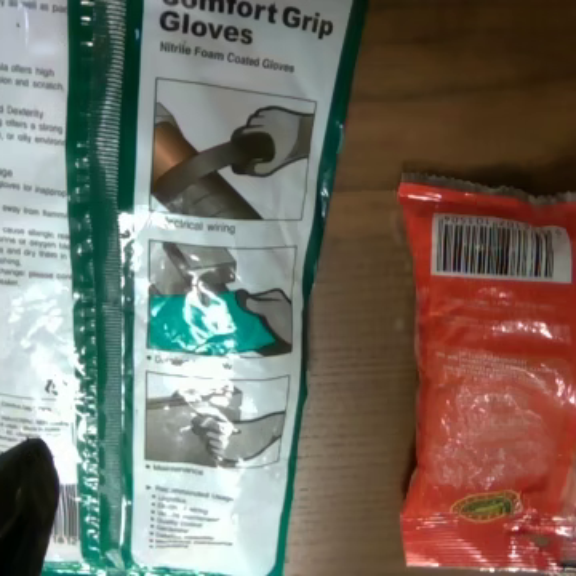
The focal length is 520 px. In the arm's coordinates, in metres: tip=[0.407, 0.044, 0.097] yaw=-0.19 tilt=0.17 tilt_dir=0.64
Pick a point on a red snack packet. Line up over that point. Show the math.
Red snack packet: at (568, 280)
Spot straight below the gripper: (277, 312)
Gap right in the picture ≈ 0.091 m
Gap up in the picture ≈ 0.014 m
Picture right, in the arm's axes = (cos(yaw), sin(yaw)) = (cos(-0.19), sin(-0.19)) = (0.982, -0.189)
Picture up, in the arm's axes = (-sin(yaw), cos(yaw)) = (0.189, 0.982)
Move = gap right × picture right + gap up × picture up = 0.091 × (0.982, -0.189) + 0.014 × (0.189, 0.982) = (0.092, -0.003) m
New position = tip + move = (0.407, 0.044) + (0.092, -0.003) = (0.499, 0.041) m
Distance to move = √(0.092² + (-0.003)²) = 0.092 m
Lined up before moving (within 0.02 m)? 0.092 ≥ 0.02, so no
